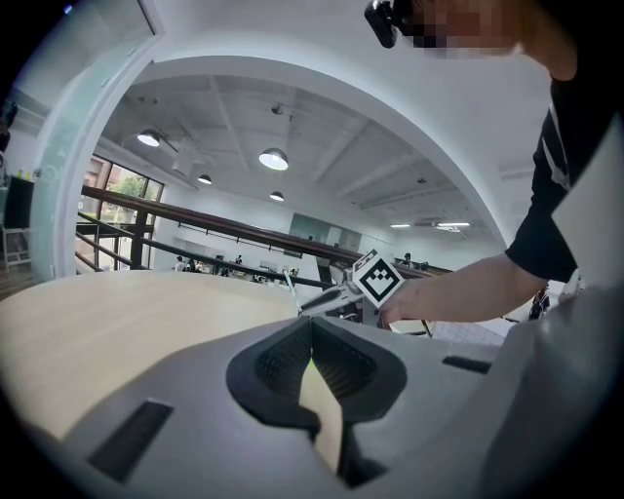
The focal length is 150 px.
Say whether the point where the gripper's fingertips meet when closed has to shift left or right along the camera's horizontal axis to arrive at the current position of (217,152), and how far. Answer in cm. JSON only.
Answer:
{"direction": "left", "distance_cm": 346.0}

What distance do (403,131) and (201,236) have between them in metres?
8.304

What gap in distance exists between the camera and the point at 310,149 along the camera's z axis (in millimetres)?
4062

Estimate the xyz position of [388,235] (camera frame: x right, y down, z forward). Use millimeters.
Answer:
(3966, -620, 7075)

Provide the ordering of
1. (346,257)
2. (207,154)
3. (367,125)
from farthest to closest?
(207,154), (367,125), (346,257)

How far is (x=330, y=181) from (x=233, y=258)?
583.5 centimetres

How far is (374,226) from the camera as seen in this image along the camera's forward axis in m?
6.964

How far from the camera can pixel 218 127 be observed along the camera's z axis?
3094mm

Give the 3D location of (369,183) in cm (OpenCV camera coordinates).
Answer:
(208.8, -231.8, 491.2)

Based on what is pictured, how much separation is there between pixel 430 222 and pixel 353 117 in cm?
497.4

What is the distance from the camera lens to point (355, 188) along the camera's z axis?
557.0 cm

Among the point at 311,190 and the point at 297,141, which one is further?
the point at 311,190

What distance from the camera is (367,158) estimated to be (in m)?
3.686

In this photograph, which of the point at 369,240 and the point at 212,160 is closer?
the point at 212,160

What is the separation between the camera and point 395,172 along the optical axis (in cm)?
370.1

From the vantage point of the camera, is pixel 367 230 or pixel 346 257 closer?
pixel 346 257

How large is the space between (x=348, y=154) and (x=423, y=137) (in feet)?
10.742

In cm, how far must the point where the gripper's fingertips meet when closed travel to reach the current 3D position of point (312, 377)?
21.0

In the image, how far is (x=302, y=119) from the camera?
2.847 meters

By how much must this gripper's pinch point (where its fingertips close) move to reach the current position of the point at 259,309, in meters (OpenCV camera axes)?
(-0.167, 0.138, 0.310)

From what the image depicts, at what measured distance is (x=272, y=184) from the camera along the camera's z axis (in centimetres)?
626.5

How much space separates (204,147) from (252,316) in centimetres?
655.0

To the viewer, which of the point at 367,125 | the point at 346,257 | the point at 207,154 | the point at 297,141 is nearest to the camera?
the point at 346,257

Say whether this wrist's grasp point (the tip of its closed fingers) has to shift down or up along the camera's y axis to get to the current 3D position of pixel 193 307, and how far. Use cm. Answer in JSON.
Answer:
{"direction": "down", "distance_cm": 10.8}

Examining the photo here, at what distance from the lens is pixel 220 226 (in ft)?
2.382

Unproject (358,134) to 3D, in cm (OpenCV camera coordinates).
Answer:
(107.0, -257.7, 280.9)

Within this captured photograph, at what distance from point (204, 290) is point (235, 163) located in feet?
21.718
